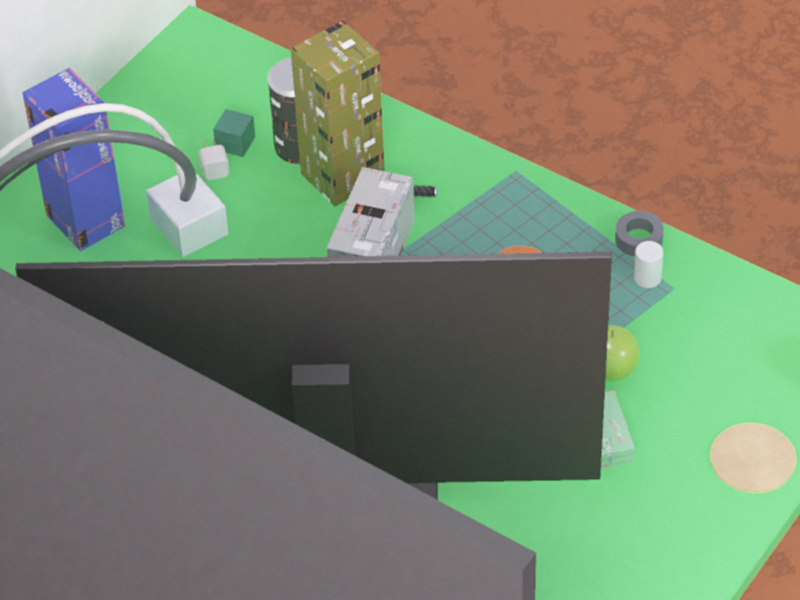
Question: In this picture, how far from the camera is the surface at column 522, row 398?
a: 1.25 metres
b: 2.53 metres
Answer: b: 2.53 metres

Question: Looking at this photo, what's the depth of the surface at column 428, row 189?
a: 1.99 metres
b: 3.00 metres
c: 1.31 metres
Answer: b: 3.00 metres

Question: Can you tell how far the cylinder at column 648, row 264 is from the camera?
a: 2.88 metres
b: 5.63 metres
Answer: a: 2.88 metres

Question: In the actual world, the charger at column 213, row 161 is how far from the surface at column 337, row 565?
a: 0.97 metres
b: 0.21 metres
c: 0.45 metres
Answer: a: 0.97 metres

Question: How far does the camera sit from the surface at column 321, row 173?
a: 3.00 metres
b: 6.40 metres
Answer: a: 3.00 metres

